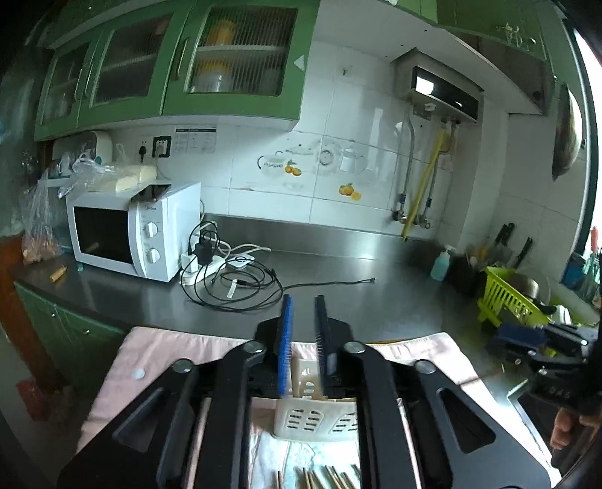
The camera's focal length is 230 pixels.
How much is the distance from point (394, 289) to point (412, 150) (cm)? around 57.5 cm
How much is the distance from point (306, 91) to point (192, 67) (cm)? around 44.8 cm
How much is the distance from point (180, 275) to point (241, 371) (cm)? around 64.4 cm
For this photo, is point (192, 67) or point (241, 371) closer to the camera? point (241, 371)
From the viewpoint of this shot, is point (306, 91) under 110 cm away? yes
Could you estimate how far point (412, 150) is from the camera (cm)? around 84.4 cm
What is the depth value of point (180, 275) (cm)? around 60.6 cm
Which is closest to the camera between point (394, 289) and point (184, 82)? point (184, 82)
